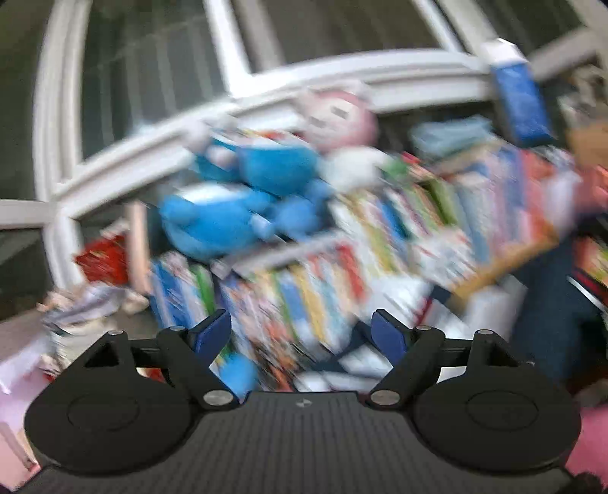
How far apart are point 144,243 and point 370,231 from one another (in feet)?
1.344

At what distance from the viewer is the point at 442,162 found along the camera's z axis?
1.757ft

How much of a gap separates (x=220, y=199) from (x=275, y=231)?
11.1 centimetres

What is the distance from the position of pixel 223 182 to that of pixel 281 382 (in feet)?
1.250

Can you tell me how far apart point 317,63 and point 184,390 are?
27.69 inches

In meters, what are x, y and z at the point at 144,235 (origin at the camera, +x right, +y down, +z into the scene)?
(-0.269, -0.019, 0.426)

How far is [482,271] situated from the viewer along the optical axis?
0.479 m

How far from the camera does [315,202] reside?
48.8 cm

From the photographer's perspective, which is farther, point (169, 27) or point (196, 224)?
point (169, 27)

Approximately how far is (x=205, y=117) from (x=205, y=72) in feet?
0.820

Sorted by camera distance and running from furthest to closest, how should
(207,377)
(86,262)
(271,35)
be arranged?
(271,35) > (86,262) > (207,377)

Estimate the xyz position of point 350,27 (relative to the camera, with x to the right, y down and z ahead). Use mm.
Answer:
(144, -675, 668)

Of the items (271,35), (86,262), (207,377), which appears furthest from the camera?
(271,35)

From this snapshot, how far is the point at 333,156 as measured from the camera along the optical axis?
1.804ft

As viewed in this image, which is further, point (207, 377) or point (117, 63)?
point (117, 63)

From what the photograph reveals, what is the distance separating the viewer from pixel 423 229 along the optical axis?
21.08 inches

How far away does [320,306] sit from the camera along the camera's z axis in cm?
50.4

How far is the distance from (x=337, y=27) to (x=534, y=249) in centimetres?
81.4

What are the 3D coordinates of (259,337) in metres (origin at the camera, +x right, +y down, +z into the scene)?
(-0.078, 0.161, 0.485)

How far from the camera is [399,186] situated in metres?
0.531

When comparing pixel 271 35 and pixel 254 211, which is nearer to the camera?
pixel 254 211

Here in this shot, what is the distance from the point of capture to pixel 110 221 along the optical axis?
0.635 metres

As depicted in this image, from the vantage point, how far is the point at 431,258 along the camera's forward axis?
1.534ft
